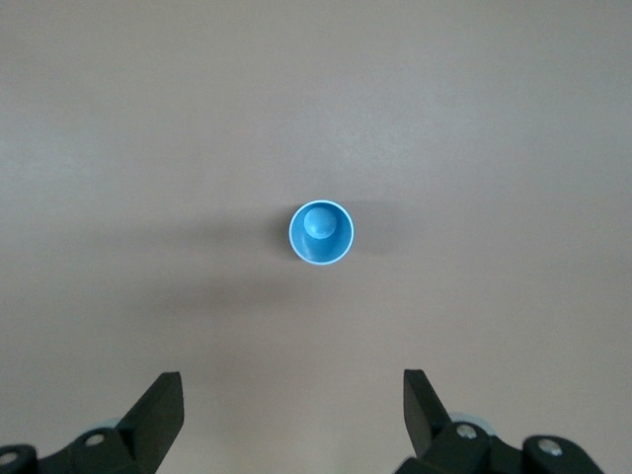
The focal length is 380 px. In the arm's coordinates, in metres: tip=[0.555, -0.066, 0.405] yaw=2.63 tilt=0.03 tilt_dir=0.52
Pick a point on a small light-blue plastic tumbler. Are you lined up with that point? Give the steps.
Small light-blue plastic tumbler: pixel (321, 226)
Going straight down, the gripper lands at: (312, 240)
Error right in the picture: about 0.013 m
Error up in the picture: about 0.020 m
Picture right, in the arm's axes = (cos(yaw), sin(yaw)) = (cos(2.63), sin(2.63)) = (-0.872, 0.490)
Picture up, in the arm's axes = (-sin(yaw), cos(yaw)) = (-0.490, -0.872)
Move = error right * picture right + error up * picture up = 0.013 * (-0.872, 0.490) + 0.020 * (-0.490, -0.872) = (-0.021, -0.011) m
Target = tip + move = (0.555, -0.066) + (-0.021, -0.011) = (0.534, -0.077) m
Distance to move = sqrt((-0.021)^2 + (-0.011)^2) = 0.024 m
Lined up (within 0.02 m)? 0.024 >= 0.02, so no
